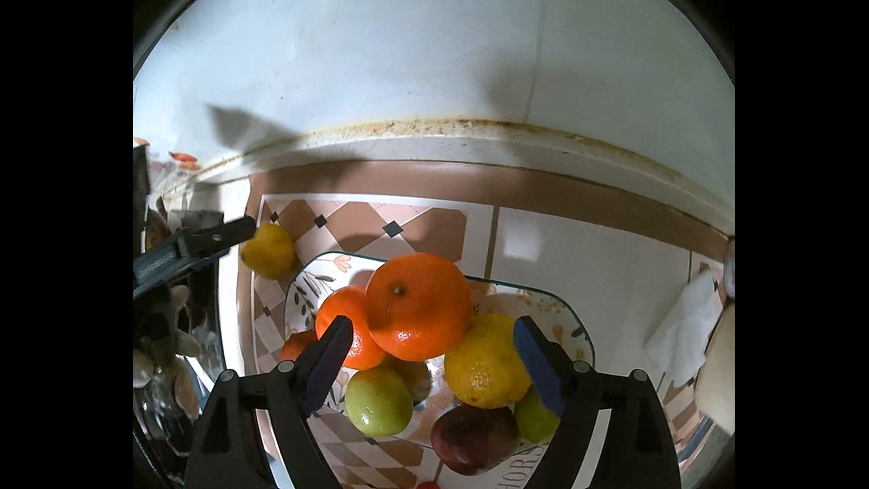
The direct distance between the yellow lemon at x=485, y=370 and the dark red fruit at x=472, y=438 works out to 6 cm.
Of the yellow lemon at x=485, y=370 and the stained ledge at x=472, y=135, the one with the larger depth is the stained ledge.
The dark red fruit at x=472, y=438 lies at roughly 11 cm from the camera.
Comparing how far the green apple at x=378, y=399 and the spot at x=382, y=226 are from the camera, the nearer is the green apple at x=378, y=399.
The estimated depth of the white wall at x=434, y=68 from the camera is 9 cm.
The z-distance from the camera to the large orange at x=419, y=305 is 11 cm.
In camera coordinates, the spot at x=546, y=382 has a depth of 7 cm.
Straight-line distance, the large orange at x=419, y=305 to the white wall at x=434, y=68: 12 cm.
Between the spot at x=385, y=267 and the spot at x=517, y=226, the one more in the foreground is the spot at x=385, y=267.
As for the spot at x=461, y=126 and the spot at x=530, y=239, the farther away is the spot at x=530, y=239.
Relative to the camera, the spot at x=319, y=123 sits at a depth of 16 cm.
